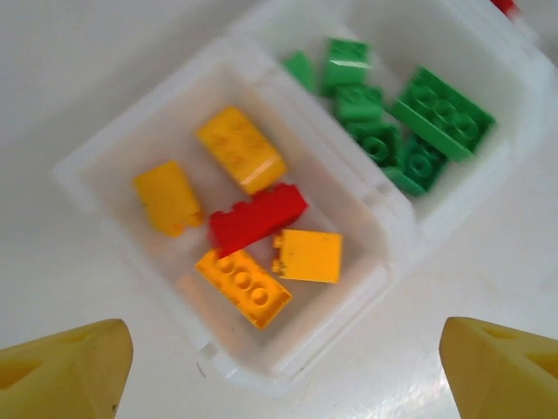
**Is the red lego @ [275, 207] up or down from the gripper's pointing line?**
Down

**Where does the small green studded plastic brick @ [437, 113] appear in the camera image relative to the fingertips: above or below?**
Above

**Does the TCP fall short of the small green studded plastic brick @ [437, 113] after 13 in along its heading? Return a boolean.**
False

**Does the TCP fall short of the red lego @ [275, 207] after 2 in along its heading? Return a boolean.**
True

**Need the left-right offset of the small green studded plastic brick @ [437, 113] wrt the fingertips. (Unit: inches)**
4.0 in right

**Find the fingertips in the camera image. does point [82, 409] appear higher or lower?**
Lower

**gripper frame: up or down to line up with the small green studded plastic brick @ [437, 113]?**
Up

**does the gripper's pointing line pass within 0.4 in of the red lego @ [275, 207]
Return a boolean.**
False

